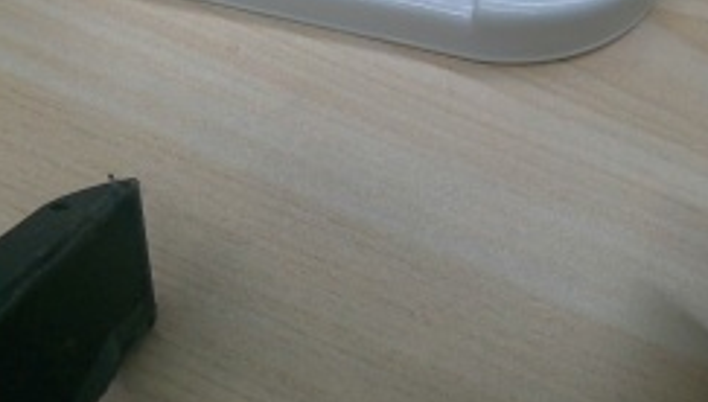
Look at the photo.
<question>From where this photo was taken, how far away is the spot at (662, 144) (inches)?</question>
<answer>4.5 inches</answer>
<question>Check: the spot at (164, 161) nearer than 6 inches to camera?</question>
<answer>Yes</answer>
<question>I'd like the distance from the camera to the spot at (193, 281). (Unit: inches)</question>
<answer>4.0 inches</answer>
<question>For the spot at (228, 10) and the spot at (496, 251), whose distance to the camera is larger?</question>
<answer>The spot at (228, 10)</answer>
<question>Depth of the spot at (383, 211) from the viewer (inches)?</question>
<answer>4.2 inches</answer>
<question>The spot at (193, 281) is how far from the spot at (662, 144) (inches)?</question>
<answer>3.4 inches</answer>
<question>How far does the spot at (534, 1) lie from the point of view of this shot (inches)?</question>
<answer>4.4 inches</answer>
